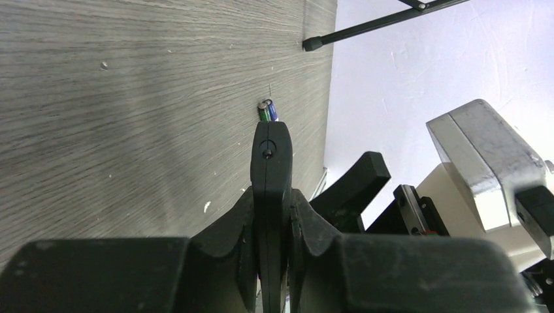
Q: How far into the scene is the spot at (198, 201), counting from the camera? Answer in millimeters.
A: Depth: 215 millimeters.
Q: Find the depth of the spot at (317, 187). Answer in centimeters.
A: 69.6 centimeters from the camera.
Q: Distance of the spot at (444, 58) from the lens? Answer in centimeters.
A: The camera is 59.2 centimeters from the spot at (444, 58).
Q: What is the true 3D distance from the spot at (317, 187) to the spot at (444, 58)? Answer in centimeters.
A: About 39.5 centimeters apart.
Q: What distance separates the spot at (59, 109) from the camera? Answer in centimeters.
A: Around 11.2 centimeters.
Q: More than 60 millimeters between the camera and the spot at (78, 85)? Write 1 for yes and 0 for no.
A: 1
